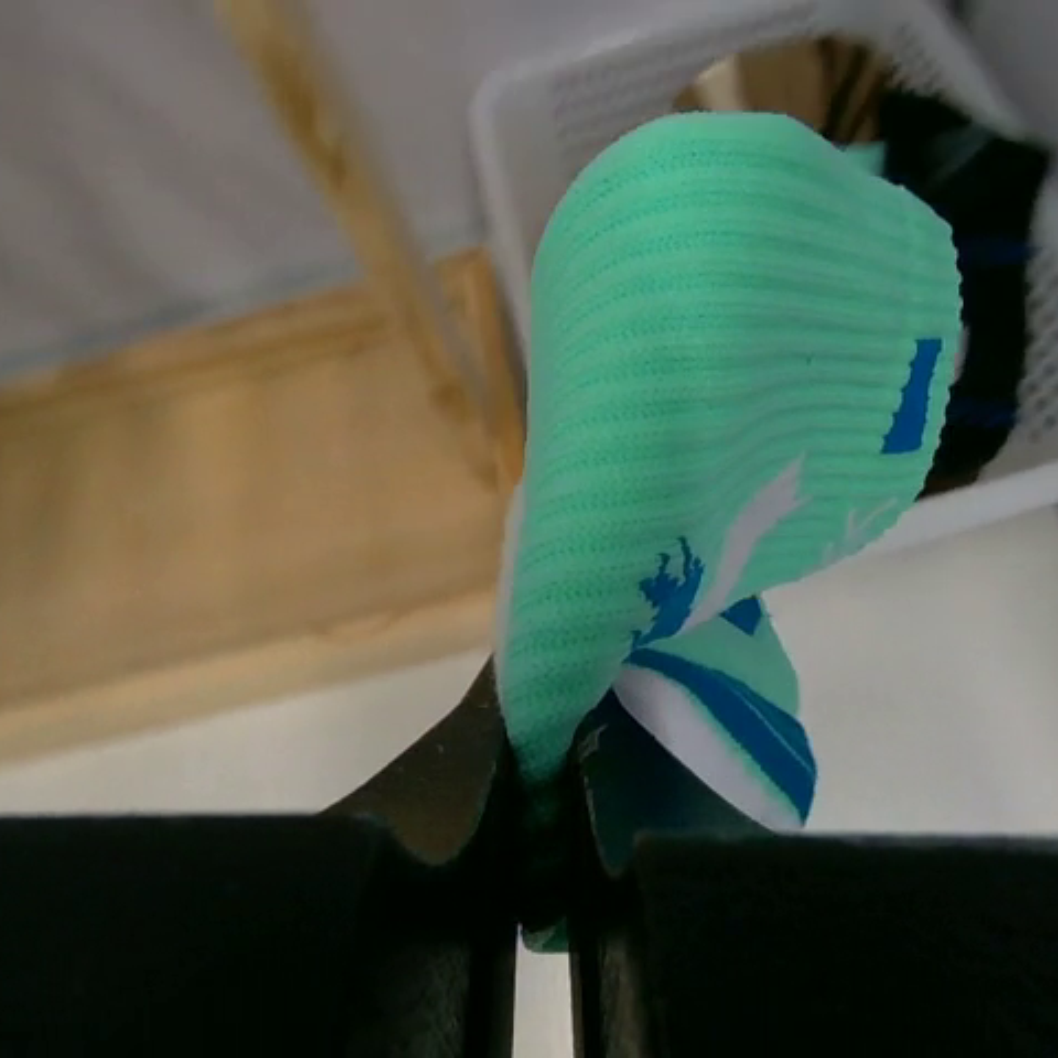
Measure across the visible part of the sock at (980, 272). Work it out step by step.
Real size ≈ 16.4 cm
Edge pixels: (959, 112), (1003, 444)
Apparent size = √((1003 - 959)² + (444 - 112)²) = 335 px
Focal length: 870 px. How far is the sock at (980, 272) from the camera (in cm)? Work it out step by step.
Depth = focal length × real size / apparent size = 870 × 16.4 / 335 = 42.6 cm
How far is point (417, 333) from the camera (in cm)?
37.0
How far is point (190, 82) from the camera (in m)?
0.487
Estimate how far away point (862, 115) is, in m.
0.518
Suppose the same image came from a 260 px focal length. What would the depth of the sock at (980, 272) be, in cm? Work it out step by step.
Depth = focal length × real size / apparent size = 260 × 16.4 / 335 = 12.7 cm
